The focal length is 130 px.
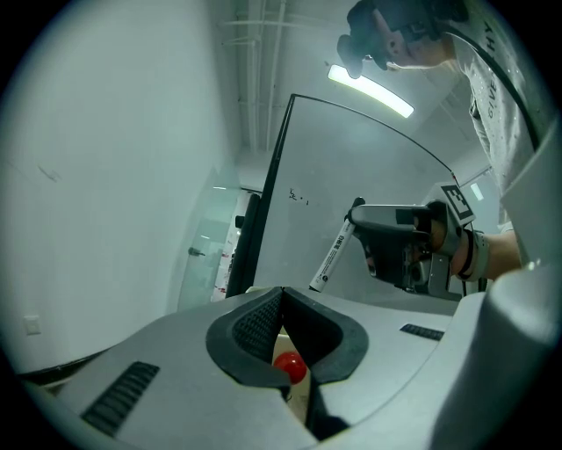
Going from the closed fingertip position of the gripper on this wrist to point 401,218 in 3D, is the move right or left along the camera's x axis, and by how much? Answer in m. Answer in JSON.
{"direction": "right", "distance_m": 0.122}

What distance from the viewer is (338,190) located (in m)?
0.305

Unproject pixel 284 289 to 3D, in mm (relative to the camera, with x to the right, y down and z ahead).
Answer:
(2, 53, 100)

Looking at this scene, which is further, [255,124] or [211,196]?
[255,124]

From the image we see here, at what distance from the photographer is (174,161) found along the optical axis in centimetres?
94.4

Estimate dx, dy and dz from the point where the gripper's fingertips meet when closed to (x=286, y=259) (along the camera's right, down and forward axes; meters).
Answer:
(0.002, 0.014, 0.133)

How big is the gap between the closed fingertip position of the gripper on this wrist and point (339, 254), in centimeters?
7.5

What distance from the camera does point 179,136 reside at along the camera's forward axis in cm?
90.2

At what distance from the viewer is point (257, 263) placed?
0.775ft

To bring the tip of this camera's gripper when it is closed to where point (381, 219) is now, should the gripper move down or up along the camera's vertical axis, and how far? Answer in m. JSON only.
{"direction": "up", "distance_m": 0.058}

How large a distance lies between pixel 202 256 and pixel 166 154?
4.302 feet

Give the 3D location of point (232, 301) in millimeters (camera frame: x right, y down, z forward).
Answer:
(-33, 53, 80)

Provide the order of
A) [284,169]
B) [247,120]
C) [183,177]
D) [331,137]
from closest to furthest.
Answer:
1. [284,169]
2. [331,137]
3. [183,177]
4. [247,120]

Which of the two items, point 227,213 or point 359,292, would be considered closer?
point 359,292

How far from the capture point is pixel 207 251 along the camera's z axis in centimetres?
178.1

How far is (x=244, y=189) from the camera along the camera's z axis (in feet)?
8.095

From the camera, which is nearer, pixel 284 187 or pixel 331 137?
pixel 284 187

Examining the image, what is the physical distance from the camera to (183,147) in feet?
3.264

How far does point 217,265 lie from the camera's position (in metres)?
2.052

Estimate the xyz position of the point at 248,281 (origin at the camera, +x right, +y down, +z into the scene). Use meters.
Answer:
(-0.059, 0.104, 0.222)

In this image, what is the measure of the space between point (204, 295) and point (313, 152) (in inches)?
89.69

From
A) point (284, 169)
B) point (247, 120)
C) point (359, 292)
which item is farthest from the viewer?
point (247, 120)

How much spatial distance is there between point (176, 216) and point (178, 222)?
0.081 metres

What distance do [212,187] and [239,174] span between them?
87.4 cm

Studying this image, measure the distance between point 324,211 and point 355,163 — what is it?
0.674ft

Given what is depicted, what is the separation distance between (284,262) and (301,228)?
0.077 meters

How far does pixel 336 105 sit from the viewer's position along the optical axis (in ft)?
1.559
